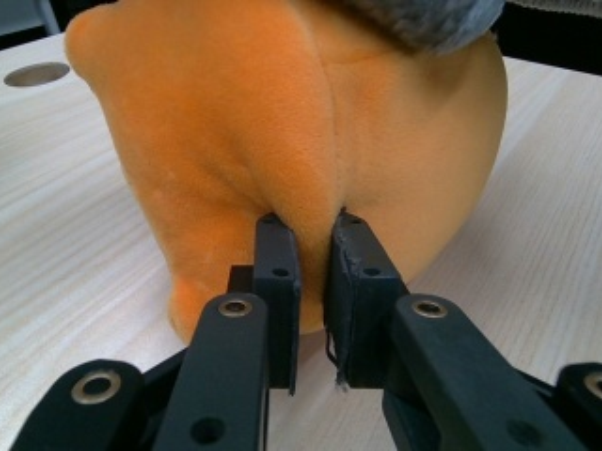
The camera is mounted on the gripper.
Compute the norm of the vector from the spot at (31, 87) to the toy near (316, 230). Measure in centimetres. Return JSON.
=> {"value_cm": 30.9}
Please report the distance between the lens and the toy near (316, 230). Measure in centimetres. Return JSON.
=> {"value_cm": 9.1}
Is the camera closer to the spot at (245, 312) than to the orange plush near (288, 123)? Return JSON.
=> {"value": true}
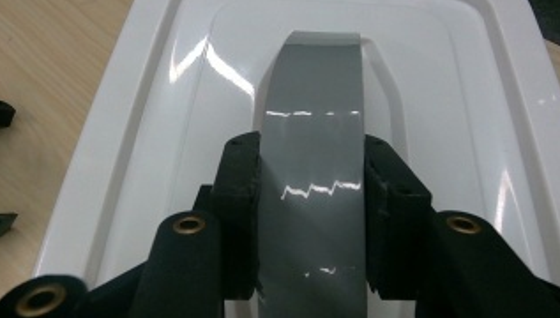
Compute the norm of the vector from the spot at (57, 94) to the lid near (463, 94). Measure in centimetres. Return JSON.
=> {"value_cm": 31.7}
Please report the distance between the lens and the lid near (463, 94). Measure in centimetres. Return JSON.
=> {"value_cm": 14.9}
Is the camera closer to the spot at (166, 115) than to the spot at (412, 204)? Return JSON.
=> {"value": false}
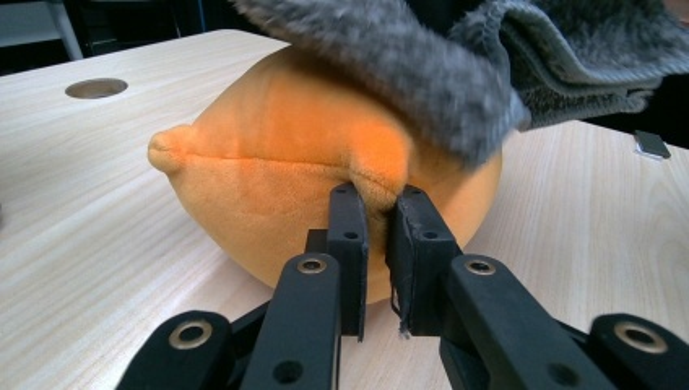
Compute the norm of the vector from the spot at (528, 77) to the orange plush near (278, 163). Measure in centimetres. Return JSON.
=> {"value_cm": 10.1}
Please report the distance between the lens and the orange plush near (278, 163). Measure in centimetres. Return JSON.
=> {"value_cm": 10.3}
Is the camera closer to the spot at (47, 52) than to the spot at (138, 241)? Return JSON.
=> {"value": false}
